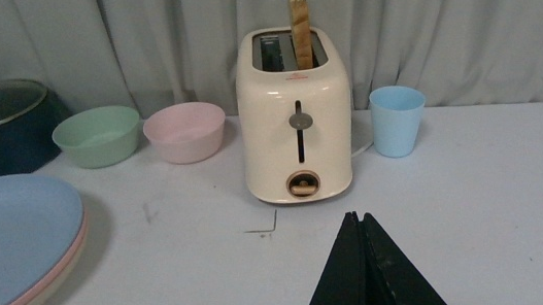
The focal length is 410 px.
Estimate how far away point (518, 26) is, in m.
0.62
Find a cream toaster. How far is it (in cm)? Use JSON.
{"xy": [295, 112], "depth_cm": 43.6}
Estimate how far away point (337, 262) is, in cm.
8.0
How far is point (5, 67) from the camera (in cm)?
63.2
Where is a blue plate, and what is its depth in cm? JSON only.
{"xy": [30, 213], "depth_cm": 49.0}
